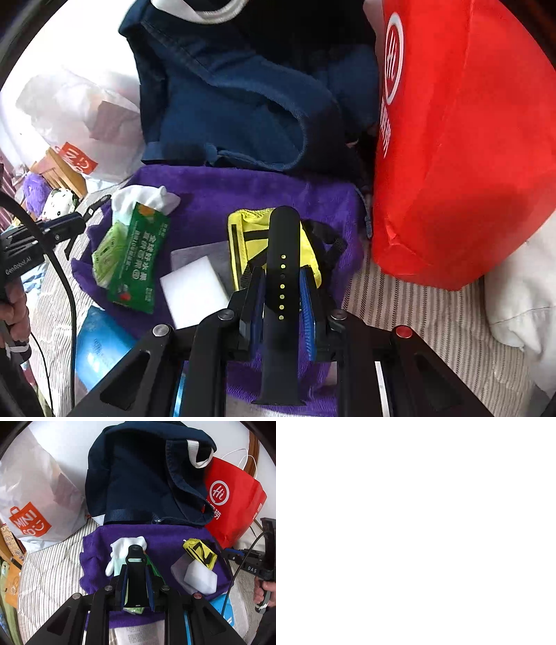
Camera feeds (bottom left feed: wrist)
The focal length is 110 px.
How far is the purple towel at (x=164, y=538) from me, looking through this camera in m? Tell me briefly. About 0.278m.
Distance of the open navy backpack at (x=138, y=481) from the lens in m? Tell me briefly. Roughly 0.259m from the viewpoint.
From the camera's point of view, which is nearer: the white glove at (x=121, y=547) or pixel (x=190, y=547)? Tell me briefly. I'd say the white glove at (x=121, y=547).
